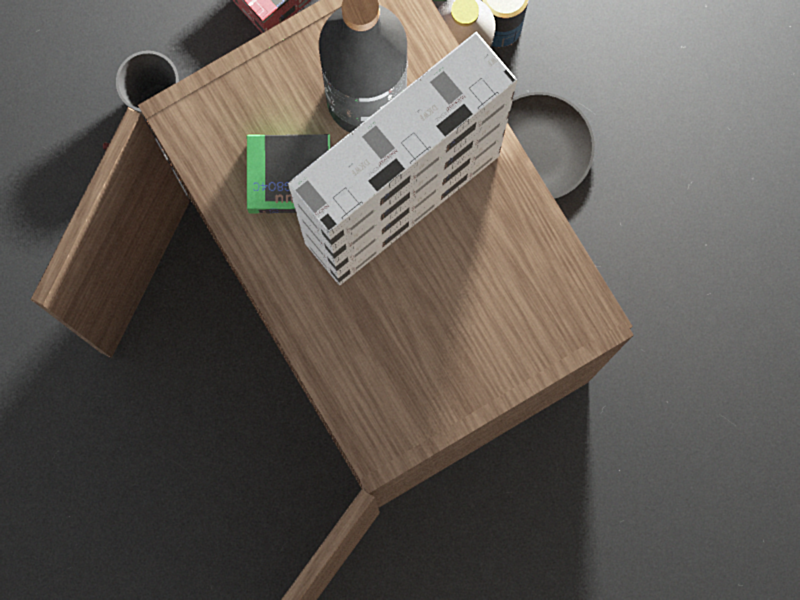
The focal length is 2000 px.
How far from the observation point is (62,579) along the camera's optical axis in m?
2.272

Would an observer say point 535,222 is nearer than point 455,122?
No

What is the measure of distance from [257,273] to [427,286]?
159 millimetres

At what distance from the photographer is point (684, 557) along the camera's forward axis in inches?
89.57

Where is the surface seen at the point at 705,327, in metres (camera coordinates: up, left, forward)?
(-0.032, -0.352, 2.311)

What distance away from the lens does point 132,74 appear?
2279mm

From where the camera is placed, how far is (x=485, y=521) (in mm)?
2281

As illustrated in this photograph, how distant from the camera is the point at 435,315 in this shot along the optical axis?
1.863 m

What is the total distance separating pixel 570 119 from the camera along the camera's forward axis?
2.330 metres

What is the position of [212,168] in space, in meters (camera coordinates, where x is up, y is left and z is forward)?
(0.123, 0.176, 1.882)

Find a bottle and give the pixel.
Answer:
(362,61)

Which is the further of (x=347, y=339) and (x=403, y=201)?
(x=347, y=339)

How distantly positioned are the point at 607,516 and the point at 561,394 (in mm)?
176

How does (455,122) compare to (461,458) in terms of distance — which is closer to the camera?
(455,122)

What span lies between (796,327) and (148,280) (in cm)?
74.8

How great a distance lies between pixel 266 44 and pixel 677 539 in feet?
2.549

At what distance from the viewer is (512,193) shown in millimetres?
1879

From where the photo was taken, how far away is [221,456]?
229.1 centimetres
